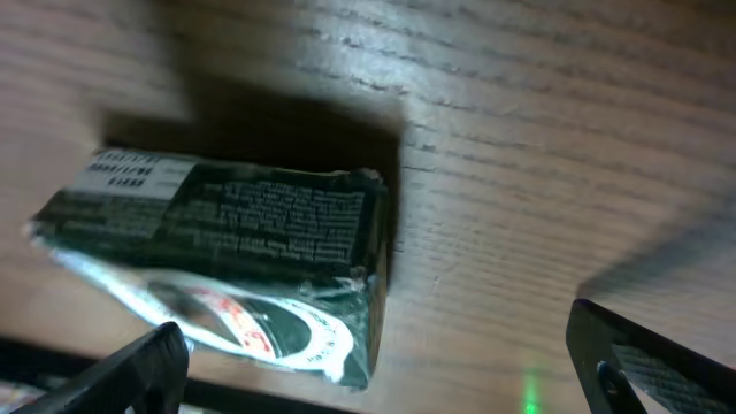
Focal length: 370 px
Can you estimate how wide the packet at (230, 259) actually is?
[a] 4.3 inches
[b] 1.4 inches
[c] 7.7 inches
[d] 2.4 inches
Answer: d
Depth estimate for the packet at (230, 259), please.
[a] 3.7 inches
[b] 2.5 inches
Answer: b
